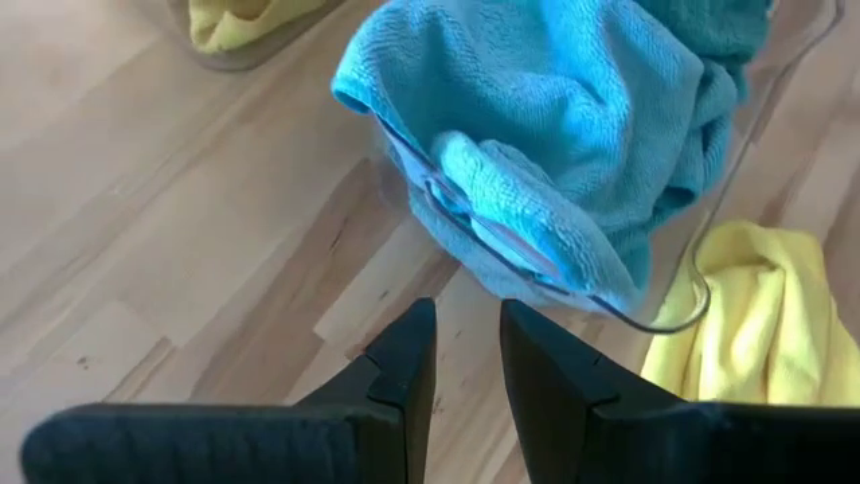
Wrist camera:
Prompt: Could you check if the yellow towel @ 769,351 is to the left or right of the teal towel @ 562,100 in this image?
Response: Right

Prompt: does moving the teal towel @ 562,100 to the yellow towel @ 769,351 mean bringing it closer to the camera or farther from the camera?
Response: Farther

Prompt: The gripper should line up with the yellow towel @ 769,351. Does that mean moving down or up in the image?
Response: Down

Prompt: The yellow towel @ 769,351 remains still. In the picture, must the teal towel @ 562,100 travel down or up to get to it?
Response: Down

